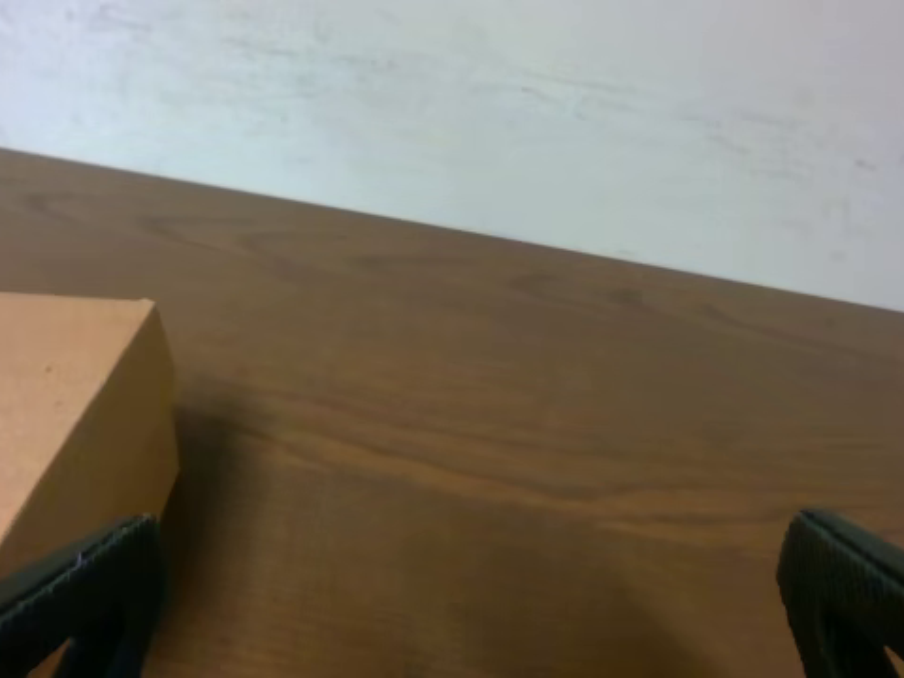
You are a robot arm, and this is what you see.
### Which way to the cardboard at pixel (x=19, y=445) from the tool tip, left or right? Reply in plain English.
To bring the tool in line with the cardboard at pixel (x=19, y=445), nudge it left.

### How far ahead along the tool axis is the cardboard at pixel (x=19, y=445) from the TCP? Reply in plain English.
Along the gripper's pointing direction, the cardboard at pixel (x=19, y=445) lies ahead of the fingertips by 0.074m.

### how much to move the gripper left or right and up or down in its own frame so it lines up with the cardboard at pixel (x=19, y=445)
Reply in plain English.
The sideways and vertical offset from the gripper's axis to the cardboard at pixel (x=19, y=445) is 0.127m to the left and 0.031m down.

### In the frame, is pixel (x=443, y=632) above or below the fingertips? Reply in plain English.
In the frame, pixel (x=443, y=632) is below the fingertips.

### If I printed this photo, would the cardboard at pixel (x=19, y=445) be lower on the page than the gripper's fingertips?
No.

